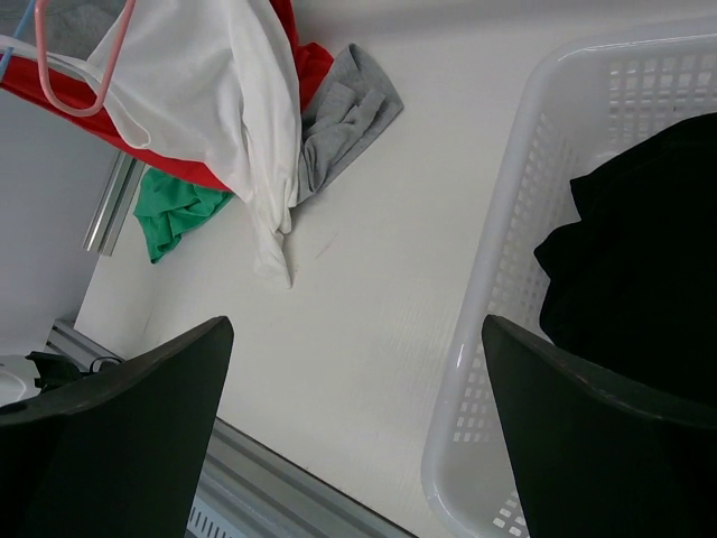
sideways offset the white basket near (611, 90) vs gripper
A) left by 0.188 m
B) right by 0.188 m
B
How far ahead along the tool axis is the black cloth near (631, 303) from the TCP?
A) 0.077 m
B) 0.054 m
A
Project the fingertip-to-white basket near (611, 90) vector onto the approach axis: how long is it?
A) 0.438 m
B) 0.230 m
B
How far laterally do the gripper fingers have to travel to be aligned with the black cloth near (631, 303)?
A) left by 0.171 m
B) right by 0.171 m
B
